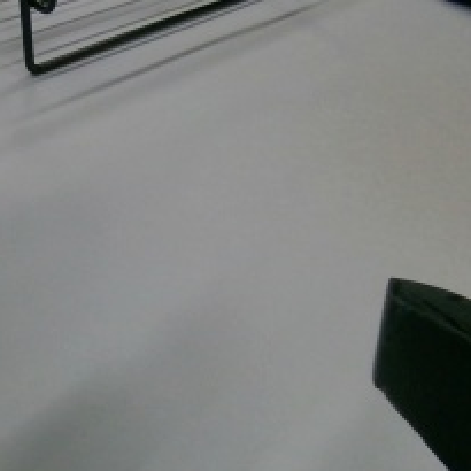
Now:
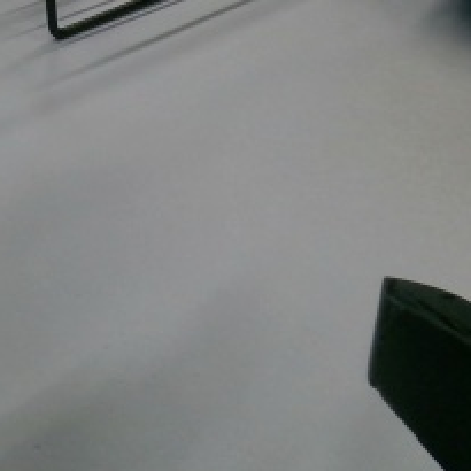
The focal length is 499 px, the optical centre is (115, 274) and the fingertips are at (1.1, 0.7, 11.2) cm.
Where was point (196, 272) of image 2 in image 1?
[172, 288]
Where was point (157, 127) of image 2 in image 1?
[131, 158]
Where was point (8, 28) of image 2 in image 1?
out of view
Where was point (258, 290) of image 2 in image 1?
[233, 305]
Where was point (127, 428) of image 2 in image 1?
[114, 441]
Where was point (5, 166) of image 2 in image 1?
out of view
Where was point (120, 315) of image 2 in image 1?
[101, 331]
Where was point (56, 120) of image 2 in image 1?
[32, 152]
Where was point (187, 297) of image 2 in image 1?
[165, 312]
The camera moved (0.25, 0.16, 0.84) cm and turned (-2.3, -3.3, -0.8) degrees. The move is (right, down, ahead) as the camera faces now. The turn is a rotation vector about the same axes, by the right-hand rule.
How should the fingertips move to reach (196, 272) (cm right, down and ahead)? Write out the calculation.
In image 1: (172, 288)
Lens distortion: small
With the camera's turn undone = (172, 288) rotated by (2.3, 3.3, 0.8) degrees = (201, 269)
Parallax in x = 201 − 196 = 5 px, too small to triangulate
Estimated depth ≈ 15.5 cm
Right of the camera = (x − centre x) × depth ÷ focal length = (196 − 115) × 15.5 ÷ 499 = 2.5 cm
Down from the camera = (y − centre y) × depth ÷ focal length = (272 − 274) × 15.5 ÷ 499 = -0.1 cm
From the fingertips = (right, down, depth) − fingertips = (2.5, -0.1, 15.5) − (1.1, 0.7, 11.2) = (1.4, -0.8, 4.3) cm
Between the fingers? no
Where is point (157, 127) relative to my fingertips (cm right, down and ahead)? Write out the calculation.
In image 1: (131, 158)
Lens distortion: small
With the camera's turn undone = (131, 158) rotated by (2.3, 3.3, 0.8) degrees = (162, 137)
Parallax in y = 137 − 127 = 10 px
Pixels from centre = 137 − 274 = -137 px
Depth = (focal length × move down − pixels from centre × move ahead) ÷ parallax = (499 × 0.16 − (-137) × 0.84) ÷ 10 = (79.84 − (-115.08)) ÷ 10 = 194.92 ÷ 10 = 19.5 cm
Right of the camera = (x − centre x) × depth ÷ focal length = (157 − 115) × 19.5 ÷ 499 = 1.6 cm
Down from the camera = (y − centre y) × depth ÷ focal length = (127 − 274) × 19.5 ÷ 499 = -5.7 cm
From the fingertips = (right, down, depth) − fingertips = (1.6, -5.7, 19.5) − (1.1, 0.7, 11.2) = (0.5, -6.4, 8.3) cm
Between the fingers? no
